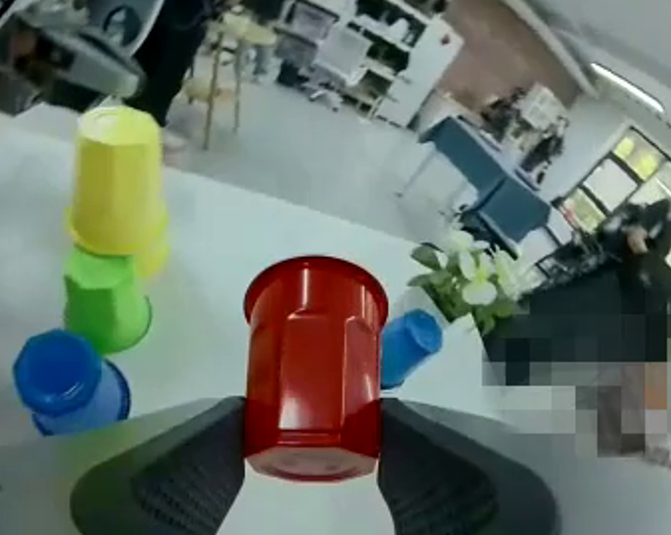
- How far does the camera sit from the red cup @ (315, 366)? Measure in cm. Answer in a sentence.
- The depth of the red cup @ (315, 366) is 9.9 centimeters.
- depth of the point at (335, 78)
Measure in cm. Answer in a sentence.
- The point at (335, 78) lies at roughly 338.8 centimeters from the camera.
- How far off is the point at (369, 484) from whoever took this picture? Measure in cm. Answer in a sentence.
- The point at (369, 484) lies at roughly 24.5 centimeters from the camera.
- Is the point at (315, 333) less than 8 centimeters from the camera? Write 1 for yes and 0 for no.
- 0
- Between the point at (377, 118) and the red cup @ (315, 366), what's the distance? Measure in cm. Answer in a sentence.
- The point at (377, 118) and the red cup @ (315, 366) are 437.5 centimeters apart.
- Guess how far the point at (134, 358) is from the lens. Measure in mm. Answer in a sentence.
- The z-distance from the camera to the point at (134, 358) is 209 millimeters.
